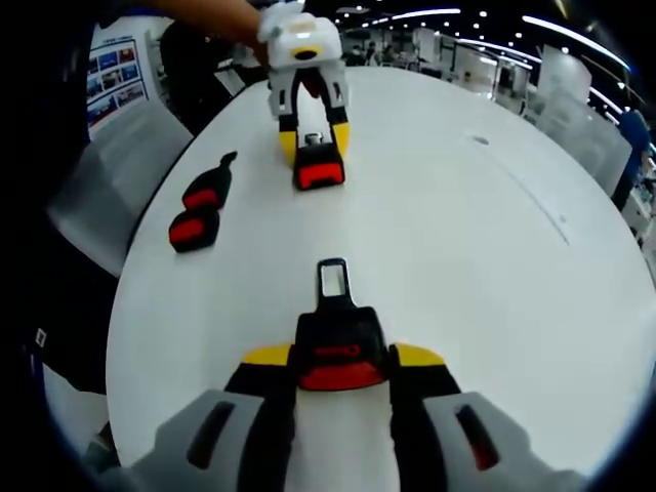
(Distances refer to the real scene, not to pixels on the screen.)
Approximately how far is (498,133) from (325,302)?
0.55m

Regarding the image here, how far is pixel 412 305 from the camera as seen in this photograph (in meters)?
0.14

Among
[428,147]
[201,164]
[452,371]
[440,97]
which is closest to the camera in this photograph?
[452,371]

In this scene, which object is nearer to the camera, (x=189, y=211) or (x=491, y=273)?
(x=491, y=273)

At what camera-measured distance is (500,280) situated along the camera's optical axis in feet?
0.47

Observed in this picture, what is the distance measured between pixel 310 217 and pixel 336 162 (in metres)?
0.06

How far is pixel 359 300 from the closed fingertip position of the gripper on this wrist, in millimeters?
36

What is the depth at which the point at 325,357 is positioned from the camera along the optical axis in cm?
9.8

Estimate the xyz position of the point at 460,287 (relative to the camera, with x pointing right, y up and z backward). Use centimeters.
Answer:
(9.5, -2.9, -14.5)

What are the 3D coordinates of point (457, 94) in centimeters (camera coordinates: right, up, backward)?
(49.6, 63.8, -60.9)

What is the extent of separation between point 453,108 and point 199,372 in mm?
735

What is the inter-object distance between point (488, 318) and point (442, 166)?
0.20 meters

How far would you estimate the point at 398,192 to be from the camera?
214mm

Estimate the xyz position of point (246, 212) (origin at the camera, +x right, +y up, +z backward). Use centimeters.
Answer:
(-9.5, 4.0, -21.2)

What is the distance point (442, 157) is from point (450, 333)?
24.4 cm

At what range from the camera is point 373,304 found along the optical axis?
0.473 feet

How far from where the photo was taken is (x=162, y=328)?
13.6 cm

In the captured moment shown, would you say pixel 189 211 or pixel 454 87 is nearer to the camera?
pixel 189 211

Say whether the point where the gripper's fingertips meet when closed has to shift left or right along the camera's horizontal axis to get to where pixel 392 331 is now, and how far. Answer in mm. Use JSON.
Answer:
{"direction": "right", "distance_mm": 32}

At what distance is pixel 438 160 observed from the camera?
0.26m

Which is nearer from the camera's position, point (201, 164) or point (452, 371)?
point (452, 371)

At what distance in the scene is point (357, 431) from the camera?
3.71 inches

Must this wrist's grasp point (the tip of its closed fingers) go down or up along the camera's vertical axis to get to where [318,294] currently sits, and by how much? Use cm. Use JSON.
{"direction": "up", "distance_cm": 3.1}

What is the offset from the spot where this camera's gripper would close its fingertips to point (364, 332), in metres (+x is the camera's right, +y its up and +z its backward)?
(0.011, 0.018, 0.017)

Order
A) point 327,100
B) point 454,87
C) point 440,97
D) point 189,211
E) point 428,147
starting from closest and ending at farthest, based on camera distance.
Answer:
point 189,211
point 327,100
point 428,147
point 440,97
point 454,87

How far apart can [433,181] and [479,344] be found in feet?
0.60

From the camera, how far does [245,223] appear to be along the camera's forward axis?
202 mm
